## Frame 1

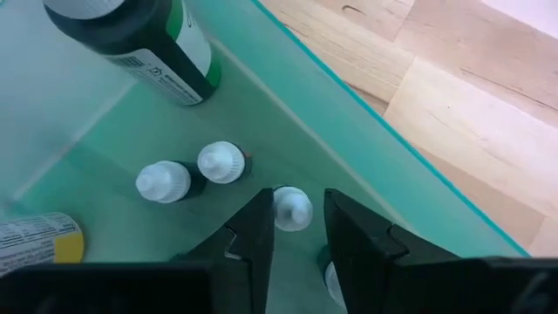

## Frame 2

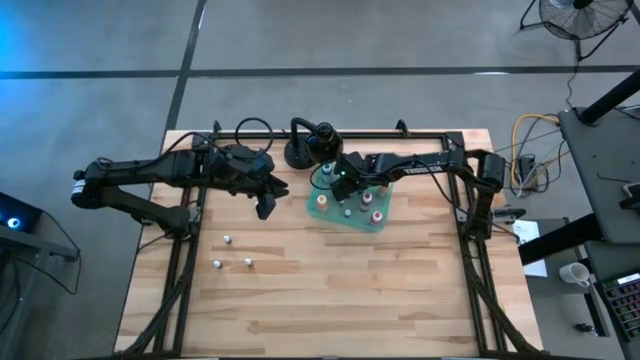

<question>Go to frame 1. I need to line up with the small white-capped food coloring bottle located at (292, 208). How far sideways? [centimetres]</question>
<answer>Left by 0.6 centimetres</answer>
